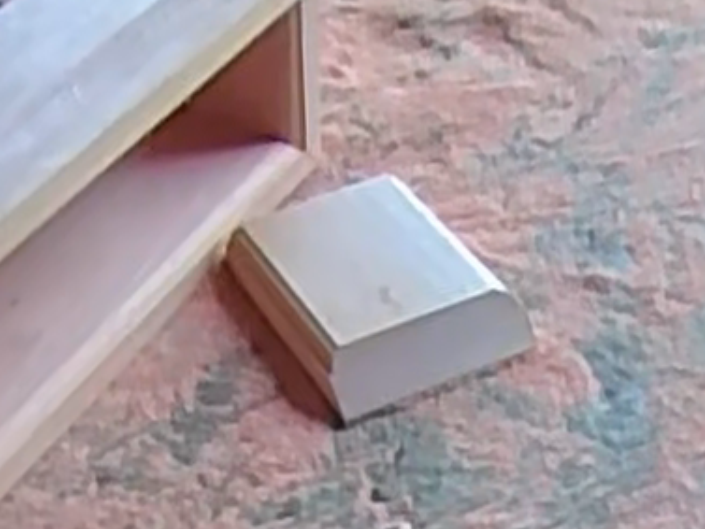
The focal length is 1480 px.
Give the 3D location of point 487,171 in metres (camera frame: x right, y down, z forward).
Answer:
(0.080, -0.056, 0.883)

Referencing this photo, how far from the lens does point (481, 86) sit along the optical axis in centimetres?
95.3

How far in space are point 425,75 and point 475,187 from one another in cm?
12.6

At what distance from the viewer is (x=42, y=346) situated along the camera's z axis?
0.71 meters

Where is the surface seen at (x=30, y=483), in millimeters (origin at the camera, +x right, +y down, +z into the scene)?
(-152, 103, 696)

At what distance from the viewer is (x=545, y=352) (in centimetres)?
75.3

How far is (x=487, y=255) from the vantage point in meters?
0.81

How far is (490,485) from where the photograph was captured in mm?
689

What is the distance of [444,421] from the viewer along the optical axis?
0.72m

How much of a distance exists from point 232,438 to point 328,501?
0.202 feet

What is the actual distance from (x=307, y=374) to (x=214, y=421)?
5.1 centimetres

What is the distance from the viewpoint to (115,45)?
0.71 meters

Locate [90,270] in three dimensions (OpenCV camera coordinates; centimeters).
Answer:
(-13.4, 0.3, 75.7)

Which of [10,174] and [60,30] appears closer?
[10,174]

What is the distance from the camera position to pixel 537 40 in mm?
998

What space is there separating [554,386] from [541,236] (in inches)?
4.81

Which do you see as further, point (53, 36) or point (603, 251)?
point (603, 251)

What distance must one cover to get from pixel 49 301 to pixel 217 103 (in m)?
0.16

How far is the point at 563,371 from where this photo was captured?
747mm

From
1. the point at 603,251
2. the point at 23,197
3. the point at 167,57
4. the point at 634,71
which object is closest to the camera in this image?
the point at 23,197

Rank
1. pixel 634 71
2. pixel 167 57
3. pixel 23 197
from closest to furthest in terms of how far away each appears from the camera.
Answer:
pixel 23 197
pixel 167 57
pixel 634 71

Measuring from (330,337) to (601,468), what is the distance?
14.6 centimetres

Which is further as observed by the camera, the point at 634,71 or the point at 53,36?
the point at 634,71
